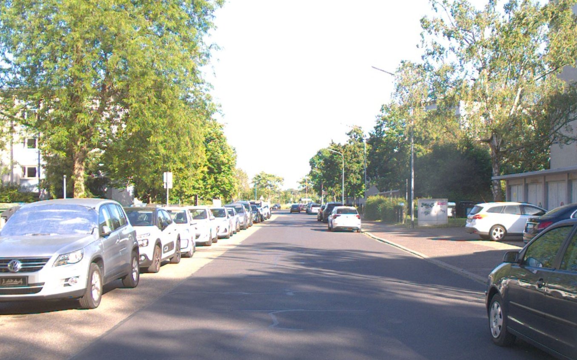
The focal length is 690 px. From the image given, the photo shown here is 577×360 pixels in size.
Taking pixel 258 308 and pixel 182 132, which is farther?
pixel 182 132

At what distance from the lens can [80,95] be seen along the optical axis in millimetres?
36146

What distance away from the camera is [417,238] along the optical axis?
97.4 ft

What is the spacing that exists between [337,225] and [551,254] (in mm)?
32998

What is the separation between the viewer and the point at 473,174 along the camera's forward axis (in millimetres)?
59770

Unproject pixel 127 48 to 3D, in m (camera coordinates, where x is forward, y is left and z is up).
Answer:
(33.37, 7.68, 5.97)

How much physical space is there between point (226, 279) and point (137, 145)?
26519 millimetres

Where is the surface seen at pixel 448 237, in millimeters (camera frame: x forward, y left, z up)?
(30051, -7109, -2420)

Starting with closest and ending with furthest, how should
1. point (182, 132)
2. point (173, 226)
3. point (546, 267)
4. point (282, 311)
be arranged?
point (546, 267) → point (282, 311) → point (173, 226) → point (182, 132)

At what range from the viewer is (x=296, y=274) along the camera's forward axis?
49.2 ft

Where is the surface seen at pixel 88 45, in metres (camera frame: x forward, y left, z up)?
(34.74, 9.91, 6.40)

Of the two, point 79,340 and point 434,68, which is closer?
point 79,340

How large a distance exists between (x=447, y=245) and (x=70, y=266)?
17.3 m

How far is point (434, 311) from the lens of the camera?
9849 millimetres

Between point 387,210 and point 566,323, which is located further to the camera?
point 387,210

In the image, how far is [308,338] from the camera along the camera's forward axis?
25.3 feet

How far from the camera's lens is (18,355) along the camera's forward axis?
23.6 ft

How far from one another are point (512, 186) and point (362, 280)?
2651cm

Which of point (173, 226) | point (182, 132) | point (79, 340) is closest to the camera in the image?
point (79, 340)

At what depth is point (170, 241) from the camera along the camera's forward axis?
675 inches

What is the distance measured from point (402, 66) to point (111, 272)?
35608 mm

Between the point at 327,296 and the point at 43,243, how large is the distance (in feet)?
14.6

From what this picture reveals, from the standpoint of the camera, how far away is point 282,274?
15004 mm
